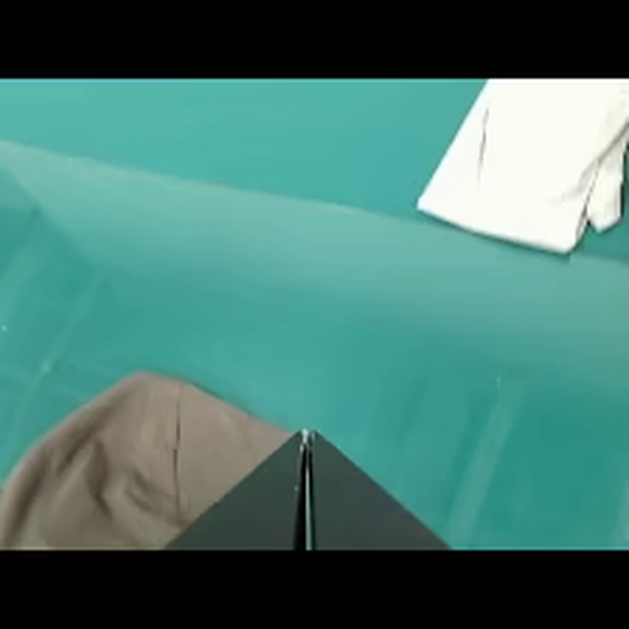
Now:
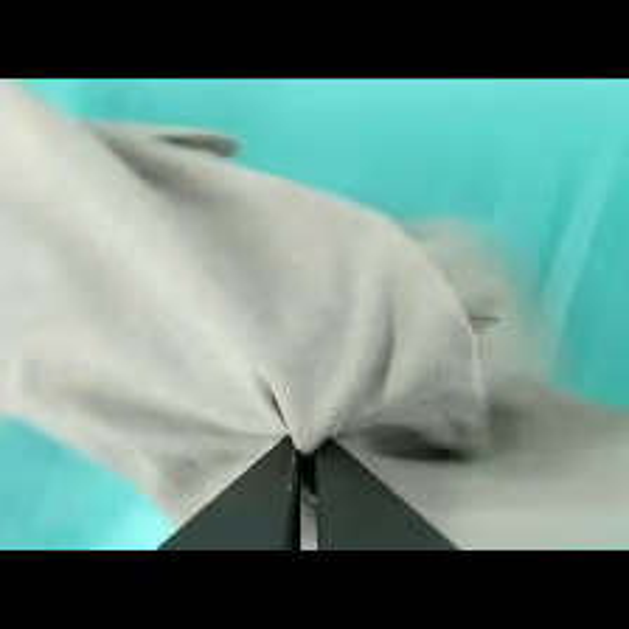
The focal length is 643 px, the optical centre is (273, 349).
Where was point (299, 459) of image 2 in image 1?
on the gripper
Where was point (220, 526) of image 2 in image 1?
on the gripper
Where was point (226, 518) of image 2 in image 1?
on the gripper
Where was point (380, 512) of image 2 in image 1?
on the gripper
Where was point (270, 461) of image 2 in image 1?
on the gripper
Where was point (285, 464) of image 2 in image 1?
on the gripper
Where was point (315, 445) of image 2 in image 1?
on the gripper
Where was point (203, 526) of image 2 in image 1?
on the gripper
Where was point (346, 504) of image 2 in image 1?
on the gripper
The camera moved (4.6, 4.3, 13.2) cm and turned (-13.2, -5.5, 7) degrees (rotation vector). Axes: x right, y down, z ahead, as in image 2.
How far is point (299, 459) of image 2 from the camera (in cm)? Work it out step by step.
In image 1: it moves with the camera, so can't triangulate
Depth ≈ 14.8 cm
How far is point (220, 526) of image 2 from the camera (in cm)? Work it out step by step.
In image 1: it moves with the camera, so can't triangulate
Depth ≈ 11.2 cm
